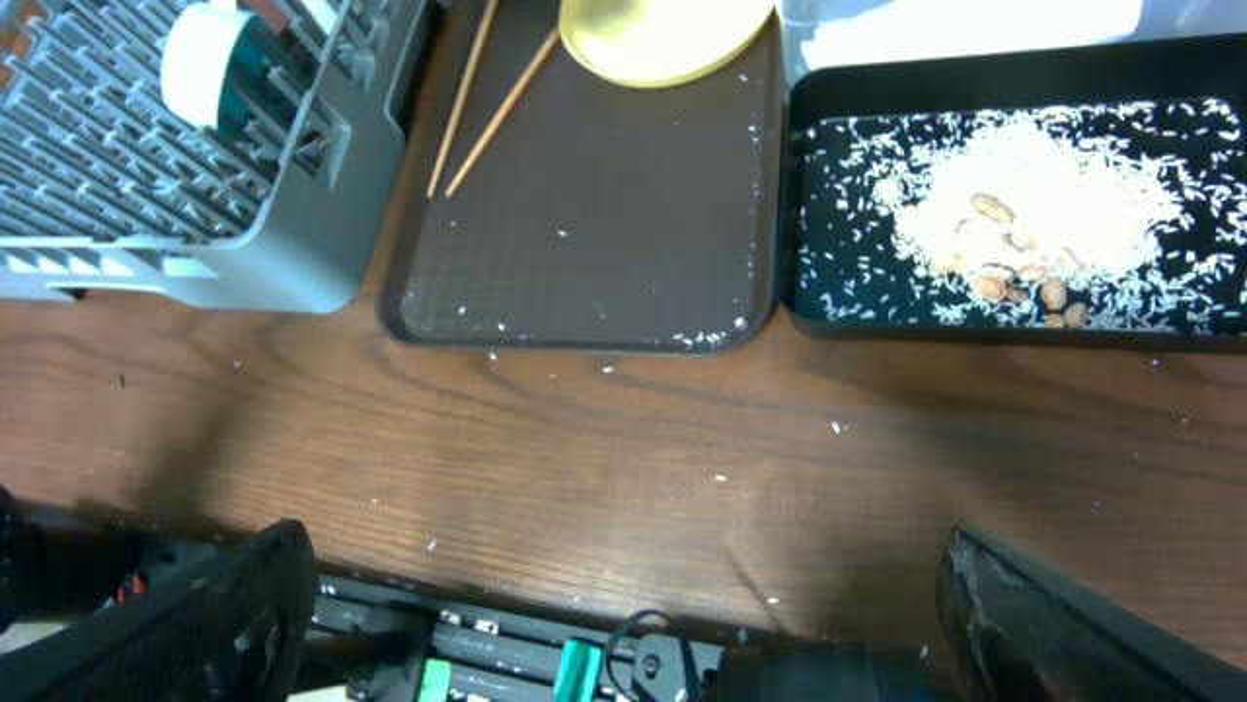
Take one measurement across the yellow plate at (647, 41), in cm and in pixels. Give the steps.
Physical size ≈ 15.3 cm
Opposite edges: (564, 43), (749, 43)
Size in the image = 749 - 564 = 185 px
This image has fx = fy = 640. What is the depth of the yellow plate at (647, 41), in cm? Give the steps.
Distance from the camera = focal length * physical size / size in the image = 640 * 15.3 / 185 = 52.9 cm
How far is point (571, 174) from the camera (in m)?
0.49
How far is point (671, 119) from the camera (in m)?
0.48
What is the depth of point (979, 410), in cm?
35.1
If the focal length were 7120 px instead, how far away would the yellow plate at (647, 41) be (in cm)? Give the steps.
Distance from the camera = focal length * physical size / size in the image = 7120 * 15.3 / 185 = 588.8 cm
